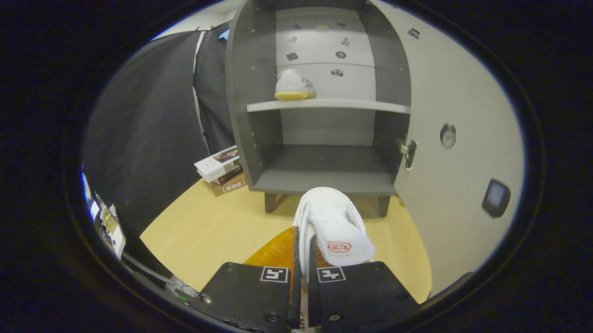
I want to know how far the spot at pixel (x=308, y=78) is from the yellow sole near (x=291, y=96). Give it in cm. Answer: 26.1 centimeters
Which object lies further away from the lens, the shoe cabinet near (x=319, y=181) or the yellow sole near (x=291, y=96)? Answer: the shoe cabinet
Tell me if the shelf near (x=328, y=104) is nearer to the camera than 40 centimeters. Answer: yes
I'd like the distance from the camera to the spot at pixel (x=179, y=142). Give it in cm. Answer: 76.7 centimeters
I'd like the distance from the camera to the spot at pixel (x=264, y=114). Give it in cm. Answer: 38.5 centimeters
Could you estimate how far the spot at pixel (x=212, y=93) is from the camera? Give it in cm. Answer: 75.9 centimeters
